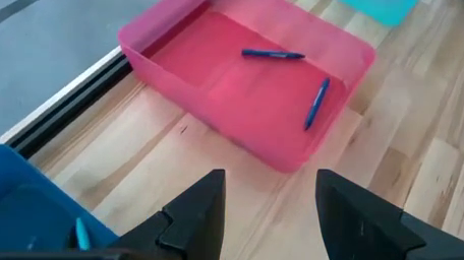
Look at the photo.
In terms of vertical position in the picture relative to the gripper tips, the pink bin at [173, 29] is further up.
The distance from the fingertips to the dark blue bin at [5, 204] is 33 centimetres.
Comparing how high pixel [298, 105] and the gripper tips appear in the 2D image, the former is higher.
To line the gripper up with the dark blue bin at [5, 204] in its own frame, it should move 25 centimetres left and 13 centimetres down.
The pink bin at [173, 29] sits 39 centimetres from the gripper's fingertips.
